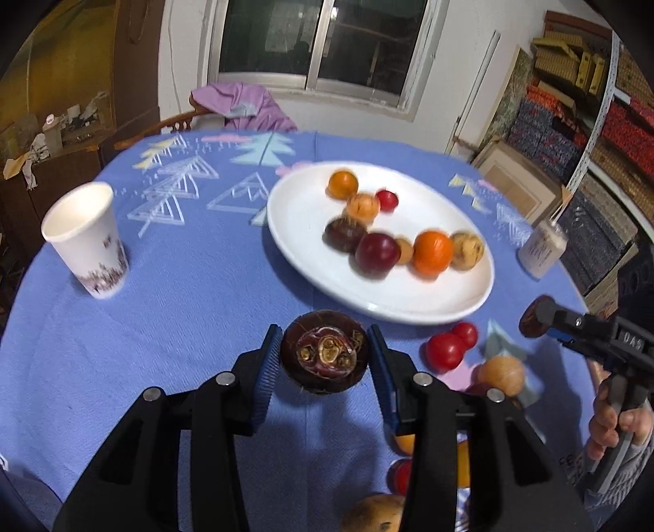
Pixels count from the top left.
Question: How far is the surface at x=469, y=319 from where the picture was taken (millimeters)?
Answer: About 227 mm.

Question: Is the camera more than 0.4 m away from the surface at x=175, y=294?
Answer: no

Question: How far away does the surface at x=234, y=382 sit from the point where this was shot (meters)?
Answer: That's 0.075 m.

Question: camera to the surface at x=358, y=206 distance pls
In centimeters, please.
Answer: It's about 26.3 cm away.

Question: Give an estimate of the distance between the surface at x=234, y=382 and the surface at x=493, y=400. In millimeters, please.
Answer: About 86 mm apart.

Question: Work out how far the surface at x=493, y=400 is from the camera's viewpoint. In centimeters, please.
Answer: I'd say 5.8 cm.

